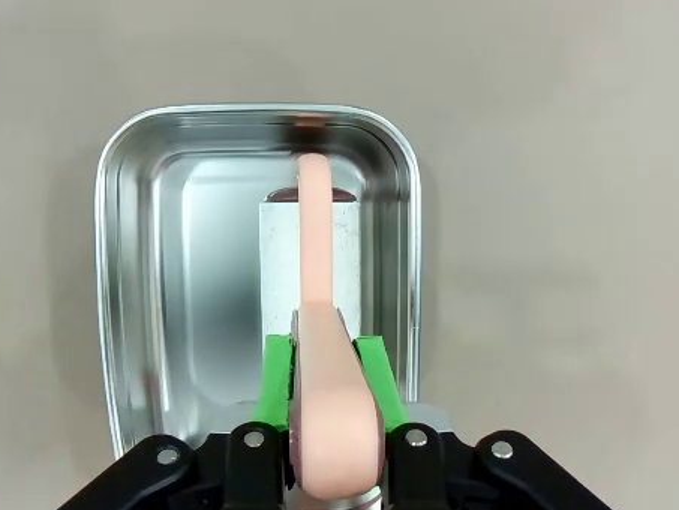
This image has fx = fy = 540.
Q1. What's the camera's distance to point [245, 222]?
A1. approximately 259 millimeters

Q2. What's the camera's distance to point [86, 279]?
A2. approximately 253 millimeters

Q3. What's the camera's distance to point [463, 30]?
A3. approximately 264 millimeters

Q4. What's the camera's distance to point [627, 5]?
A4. approximately 275 millimeters

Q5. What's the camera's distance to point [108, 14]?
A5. approximately 242 millimeters

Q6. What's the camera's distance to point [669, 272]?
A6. approximately 293 millimeters

